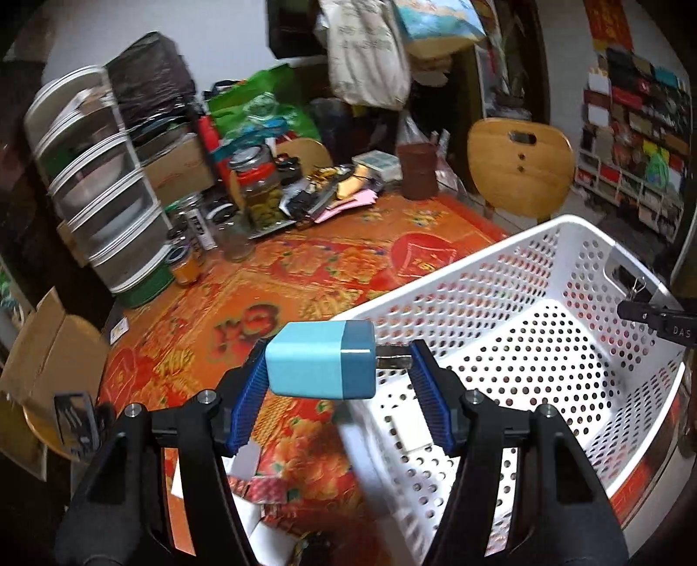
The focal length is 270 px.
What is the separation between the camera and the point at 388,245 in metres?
0.471

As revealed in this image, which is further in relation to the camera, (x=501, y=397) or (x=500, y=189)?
(x=500, y=189)

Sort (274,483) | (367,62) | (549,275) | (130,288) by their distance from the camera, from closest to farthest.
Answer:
(274,483) < (549,275) < (130,288) < (367,62)

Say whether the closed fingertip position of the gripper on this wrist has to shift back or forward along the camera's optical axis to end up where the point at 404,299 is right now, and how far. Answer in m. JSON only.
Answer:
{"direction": "forward", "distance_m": 0.077}

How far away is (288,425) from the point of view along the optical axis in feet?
0.877

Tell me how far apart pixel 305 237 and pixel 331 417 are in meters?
0.384

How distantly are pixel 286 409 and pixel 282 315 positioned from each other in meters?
0.158

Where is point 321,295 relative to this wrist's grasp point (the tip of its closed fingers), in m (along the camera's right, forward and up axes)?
(-0.029, 0.286, 0.000)

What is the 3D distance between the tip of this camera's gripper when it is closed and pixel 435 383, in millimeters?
59

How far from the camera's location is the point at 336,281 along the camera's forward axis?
0.435 m

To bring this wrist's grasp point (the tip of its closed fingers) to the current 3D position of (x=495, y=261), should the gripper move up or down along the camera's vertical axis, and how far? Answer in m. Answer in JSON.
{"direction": "up", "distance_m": 0.046}

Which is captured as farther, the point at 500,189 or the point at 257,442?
the point at 500,189

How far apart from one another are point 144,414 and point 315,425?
243mm

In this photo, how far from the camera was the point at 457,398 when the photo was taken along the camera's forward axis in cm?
7.2

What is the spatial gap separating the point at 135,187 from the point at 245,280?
0.367 meters

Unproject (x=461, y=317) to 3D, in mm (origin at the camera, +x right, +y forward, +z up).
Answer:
(119, 241, -43)

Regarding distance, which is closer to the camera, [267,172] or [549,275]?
[549,275]

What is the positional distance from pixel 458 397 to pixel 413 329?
15.7 centimetres

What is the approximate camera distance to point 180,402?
1.021 ft

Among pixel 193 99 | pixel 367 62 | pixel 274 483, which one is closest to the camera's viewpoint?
pixel 274 483

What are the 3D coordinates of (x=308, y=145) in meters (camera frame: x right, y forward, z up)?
(-0.126, 0.956, 0.500)

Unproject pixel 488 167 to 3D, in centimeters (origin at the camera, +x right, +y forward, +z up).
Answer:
(54.9, 83.2, 39.4)

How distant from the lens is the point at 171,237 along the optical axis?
20.46 inches

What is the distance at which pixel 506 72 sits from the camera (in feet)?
4.852

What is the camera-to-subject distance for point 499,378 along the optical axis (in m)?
0.230

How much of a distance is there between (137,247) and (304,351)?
612mm

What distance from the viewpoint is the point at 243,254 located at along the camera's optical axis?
21.91 inches
